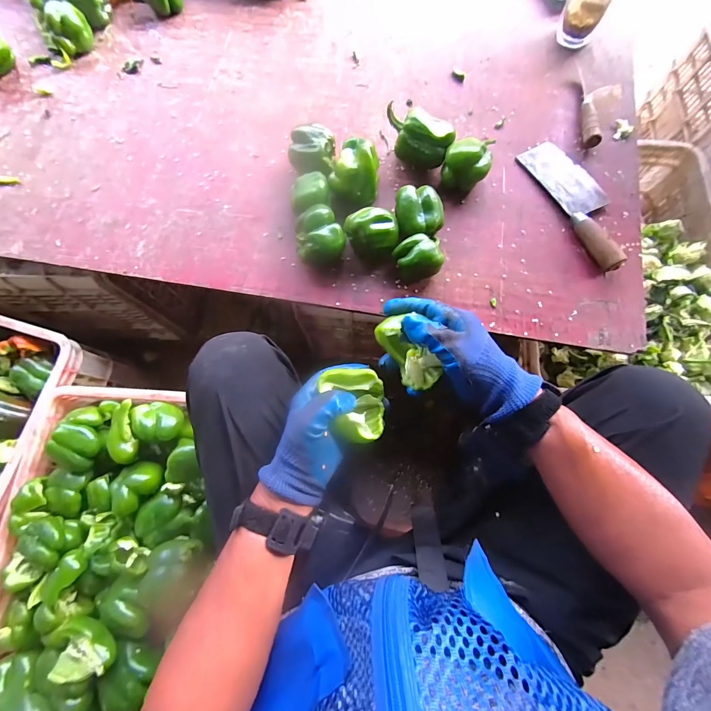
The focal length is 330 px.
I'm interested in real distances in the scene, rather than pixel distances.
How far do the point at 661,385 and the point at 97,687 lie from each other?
0.777m

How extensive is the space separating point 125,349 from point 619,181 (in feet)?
3.458

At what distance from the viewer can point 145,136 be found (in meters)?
0.602

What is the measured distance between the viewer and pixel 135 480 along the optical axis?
0.505m

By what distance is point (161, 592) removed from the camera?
1.445 feet

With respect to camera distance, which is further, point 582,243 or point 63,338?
point 63,338

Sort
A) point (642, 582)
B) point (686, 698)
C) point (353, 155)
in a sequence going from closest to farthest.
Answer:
1. point (686, 698)
2. point (642, 582)
3. point (353, 155)

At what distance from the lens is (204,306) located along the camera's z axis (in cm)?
85.5

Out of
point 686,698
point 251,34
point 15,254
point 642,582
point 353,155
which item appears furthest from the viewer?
point 251,34

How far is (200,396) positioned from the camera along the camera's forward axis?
13.86 inches

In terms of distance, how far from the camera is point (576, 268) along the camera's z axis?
1.681ft

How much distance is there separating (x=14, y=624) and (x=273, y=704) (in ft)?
1.524

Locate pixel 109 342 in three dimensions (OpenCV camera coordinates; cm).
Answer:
(-57.9, -3.1, 78.6)

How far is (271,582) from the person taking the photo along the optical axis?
30.5 cm

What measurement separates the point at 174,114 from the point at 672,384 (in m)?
0.859

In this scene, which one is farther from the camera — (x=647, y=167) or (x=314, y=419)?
(x=647, y=167)

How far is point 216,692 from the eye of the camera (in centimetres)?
25.8

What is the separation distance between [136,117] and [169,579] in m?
0.769

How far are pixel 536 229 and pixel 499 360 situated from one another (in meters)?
0.314

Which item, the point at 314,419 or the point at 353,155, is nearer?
the point at 314,419

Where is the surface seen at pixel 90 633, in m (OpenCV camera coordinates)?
(-0.351, 0.369, 0.443)

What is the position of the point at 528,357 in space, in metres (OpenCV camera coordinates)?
(0.291, 0.004, 0.564)

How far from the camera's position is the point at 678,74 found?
77.7cm
